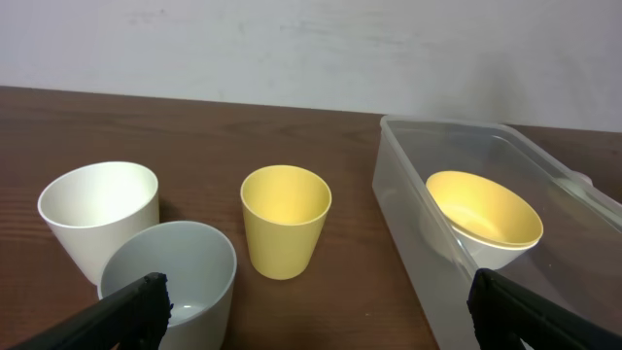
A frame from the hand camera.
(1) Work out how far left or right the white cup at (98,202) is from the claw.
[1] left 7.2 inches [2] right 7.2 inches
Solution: 1
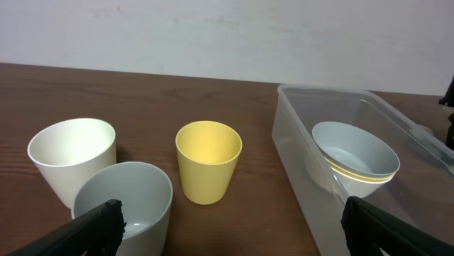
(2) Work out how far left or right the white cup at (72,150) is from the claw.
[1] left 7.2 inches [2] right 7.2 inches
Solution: 1
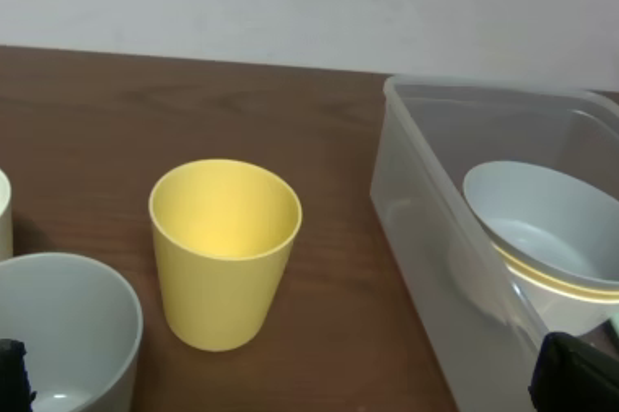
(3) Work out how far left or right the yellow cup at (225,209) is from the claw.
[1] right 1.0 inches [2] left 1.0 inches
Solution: 2
